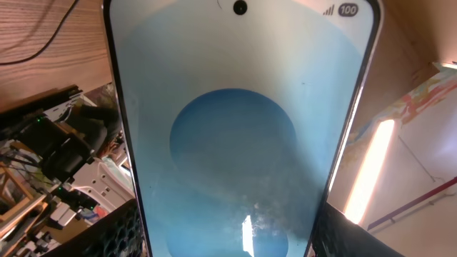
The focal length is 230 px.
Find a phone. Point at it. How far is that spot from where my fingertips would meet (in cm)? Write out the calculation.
Where the fingertips would meet: pixel (226, 211), depth ≈ 9.5 cm
Phone: pixel (238, 71), depth ≈ 6.6 cm
Forward = object depth − fingertip depth = 6.6 − 9.5 = -2.9 cm
Right of the fingertips ≈ 0.4 cm
Down from the fingertips ≈ -5.0 cm
Total distance = √(forward² + right² + down²) = √((-2.9)² + 0.4² + (-5.0)²) = 5.8 cm
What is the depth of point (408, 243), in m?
2.239
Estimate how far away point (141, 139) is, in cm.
7.6
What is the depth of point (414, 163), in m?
2.285
